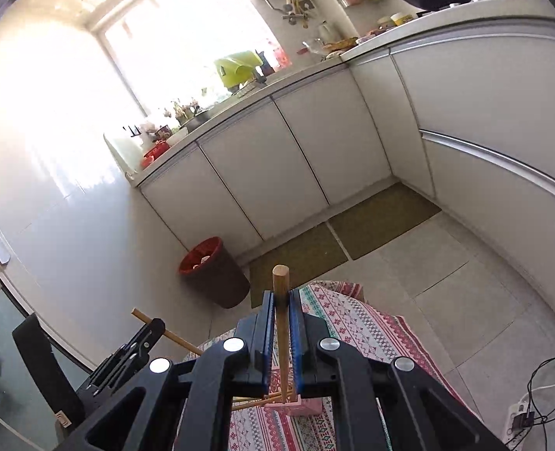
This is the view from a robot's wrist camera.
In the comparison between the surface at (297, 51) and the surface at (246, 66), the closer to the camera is the surface at (246, 66).
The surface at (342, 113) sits 104.5 cm from the camera.
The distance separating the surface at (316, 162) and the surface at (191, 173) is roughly 61.7 cm.
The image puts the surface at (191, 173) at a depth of 111.3 cm.
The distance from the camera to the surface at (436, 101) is 53.9 cm.
